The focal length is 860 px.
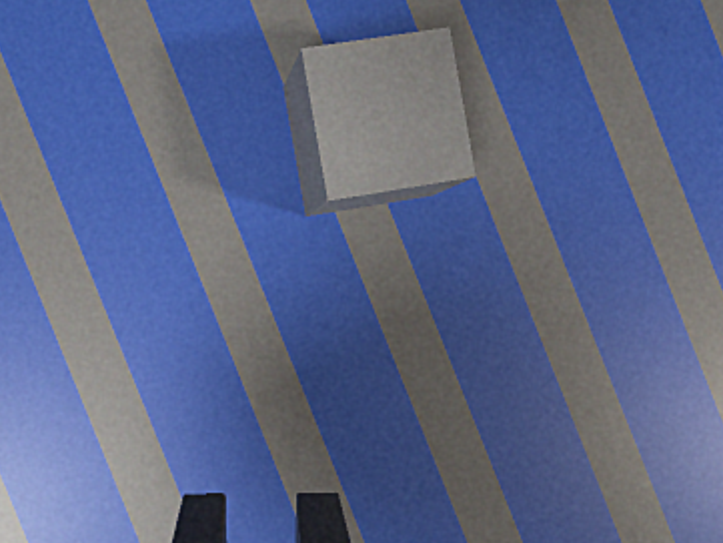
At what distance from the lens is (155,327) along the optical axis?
0.766 feet

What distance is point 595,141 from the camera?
0.859 feet

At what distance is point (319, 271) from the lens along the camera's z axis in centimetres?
24.3

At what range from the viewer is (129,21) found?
23.5 cm

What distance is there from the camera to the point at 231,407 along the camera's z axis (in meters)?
0.237

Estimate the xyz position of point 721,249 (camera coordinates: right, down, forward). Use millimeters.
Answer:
(106, -6, 269)

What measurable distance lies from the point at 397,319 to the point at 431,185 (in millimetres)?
47

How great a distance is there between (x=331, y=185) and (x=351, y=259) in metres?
0.042

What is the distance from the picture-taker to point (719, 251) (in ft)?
0.881

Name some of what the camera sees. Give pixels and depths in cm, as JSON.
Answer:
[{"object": "cube", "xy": [377, 121], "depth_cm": 21.0}]

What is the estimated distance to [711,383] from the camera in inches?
10.49

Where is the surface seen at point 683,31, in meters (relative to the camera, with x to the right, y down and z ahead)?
(0.095, -0.071, 0.269)

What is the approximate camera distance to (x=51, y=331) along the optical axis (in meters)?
0.228
